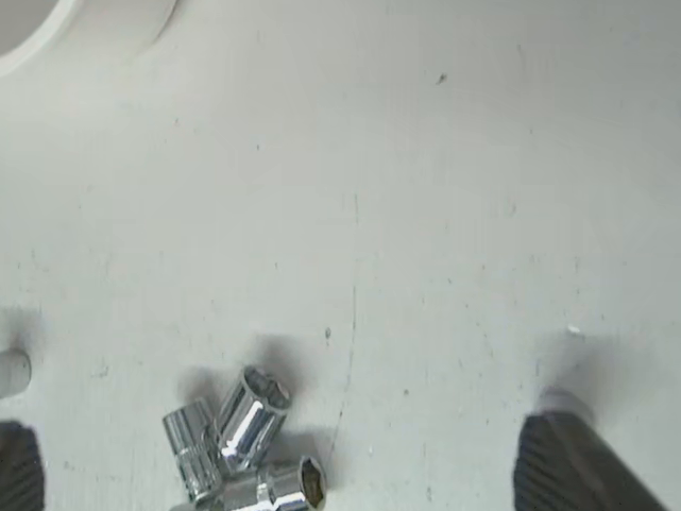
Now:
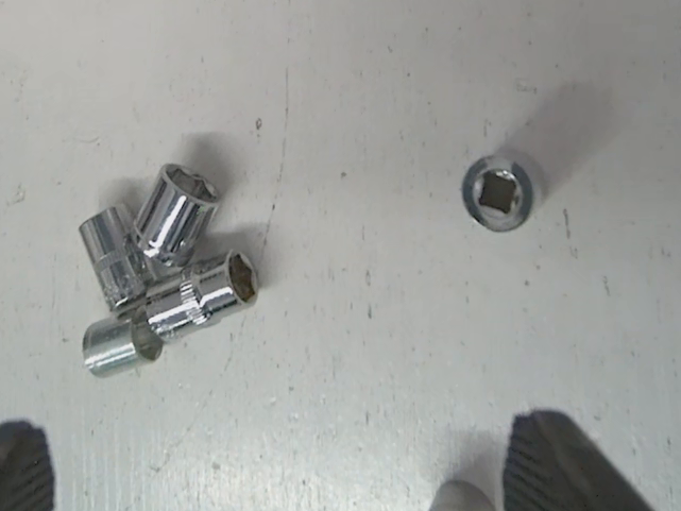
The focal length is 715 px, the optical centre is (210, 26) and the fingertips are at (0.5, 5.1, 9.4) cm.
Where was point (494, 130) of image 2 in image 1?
[545, 369]
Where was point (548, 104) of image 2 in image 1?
[595, 352]
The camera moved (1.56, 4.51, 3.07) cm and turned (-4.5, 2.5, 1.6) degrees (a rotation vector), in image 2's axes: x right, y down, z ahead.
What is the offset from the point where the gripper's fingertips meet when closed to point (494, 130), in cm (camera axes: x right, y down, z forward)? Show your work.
In image 1: (545, 369)
Lens distortion: small, but non-square pixels can throw off triangulation
Estimated depth ≈ 17.1 cm
Right of the camera ≈ 6.8 cm
Down from the camera ≈ 2.3 cm
Offset = (right, down, depth) - fingertips = (6.8, 2.3, 17.1) - (0.5, 5.1, 9.4) = (6.3, -2.8, 7.7) cm
Between the fingers? no
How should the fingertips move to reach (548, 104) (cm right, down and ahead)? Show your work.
In image 1: (595, 352)
Lens distortion: small, but non-square pixels can throw off triangulation
Estimated depth ≈ 16.6 cm
Right of the camera = (x - centre x) × depth / focal length = (548 - 210) × 16.6 / 715 = 7.8 cm
Down from the camera = (y - centre y) × depth / focal length = (104 - 26) × 16.6 / 715 = 1.8 cm
Offset = (right, down, depth) - fingertips = (7.8, 1.8, 16.6) - (0.5, 5.1, 9.4) = (7.3, -3.3, 7.2) cm
Between the fingers? no
